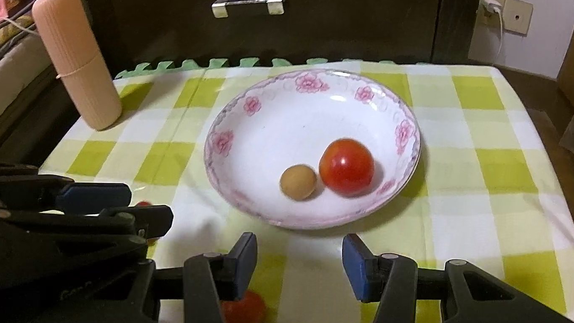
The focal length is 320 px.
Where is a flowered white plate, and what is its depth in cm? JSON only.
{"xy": [285, 121], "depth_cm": 31.2}
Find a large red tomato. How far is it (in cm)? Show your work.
Position in the image: (345, 165)
Endpoints: (323, 153), (371, 181)
Size in the image = √((371 − 323)² + (181 − 153)²) = 56 px
Physical size ≈ 4.1 cm
Depth = focal length × physical size / size in the image = 320 × 4.1 / 56 = 23.4 cm
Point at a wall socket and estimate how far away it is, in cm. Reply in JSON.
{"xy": [516, 13], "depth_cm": 57.9}
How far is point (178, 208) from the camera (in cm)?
26.7
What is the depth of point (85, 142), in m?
0.337
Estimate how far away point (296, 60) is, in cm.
40.1
